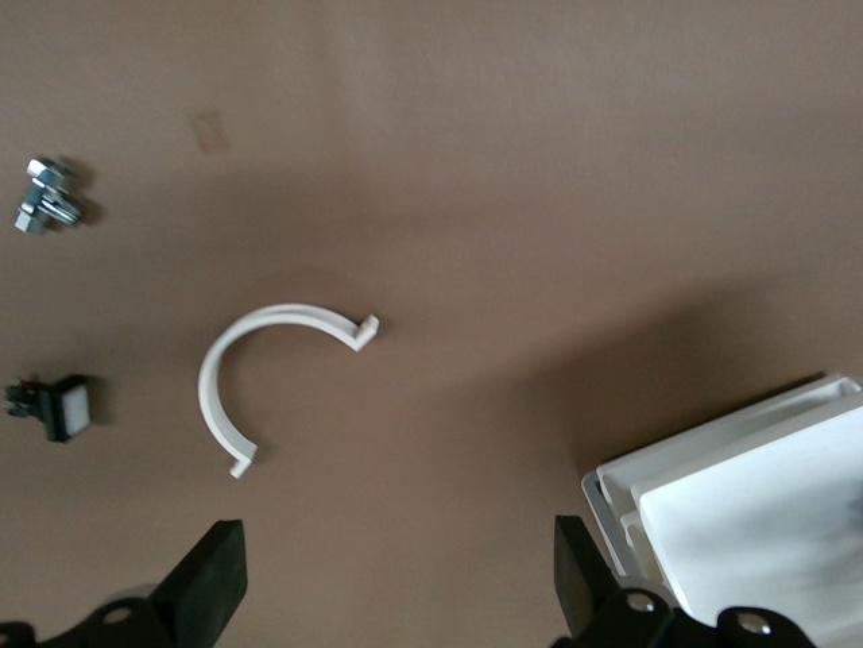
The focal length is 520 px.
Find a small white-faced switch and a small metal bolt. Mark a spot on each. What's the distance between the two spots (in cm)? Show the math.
Small white-faced switch: pixel (53, 409), depth ~ 43.0 cm
Small metal bolt: pixel (47, 196), depth ~ 38.4 cm
Difference across the image ~ 16.8 cm
Depth difference = 43.0 - 38.4 = 4.6 cm
Distance = sqrt(difference across the image**2 + depth difference**2) = sqrt(16.8**2 + 4.6**2) = 17.4 cm
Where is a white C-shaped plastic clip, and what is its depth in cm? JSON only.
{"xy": [215, 367], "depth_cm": 45.2}
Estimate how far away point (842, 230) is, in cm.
45.3
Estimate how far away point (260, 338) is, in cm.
45.3
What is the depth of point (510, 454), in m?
0.516
